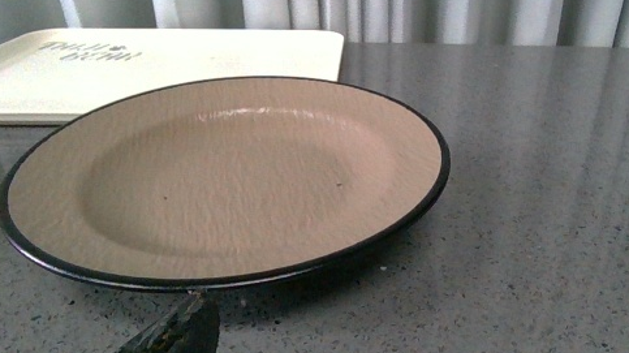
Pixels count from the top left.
the plate at x=220, y=185 forward separation from the jaw tips along the gripper's pointing direction: 18.9 cm
the plate at x=220, y=185 lateral offset from the jaws: 9.9 cm left
